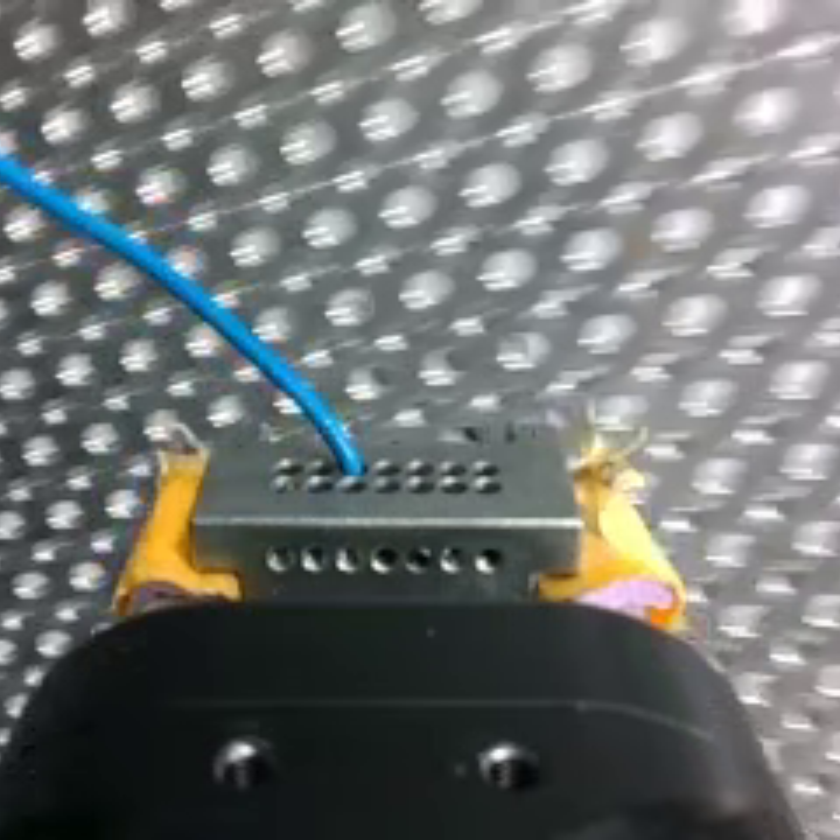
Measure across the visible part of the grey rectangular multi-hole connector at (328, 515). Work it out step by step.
Physical span: about 4.2 cm
Edges: (193, 518), (575, 512)
Apparent span = sqrt((575 - 193)^2 + (518 - 512)^2) = 382 px
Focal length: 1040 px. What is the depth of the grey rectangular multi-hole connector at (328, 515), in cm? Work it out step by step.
Depth = focal length * physical span / apparent span = 1040 * 4.2 / 382 = 11.4 cm
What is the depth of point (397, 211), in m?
0.250
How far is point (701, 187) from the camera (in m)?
0.232
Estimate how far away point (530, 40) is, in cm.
23.0
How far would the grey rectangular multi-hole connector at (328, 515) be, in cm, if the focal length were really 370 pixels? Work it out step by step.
Depth = focal length * physical span / apparent span = 370 * 4.2 / 382 = 4.1 cm
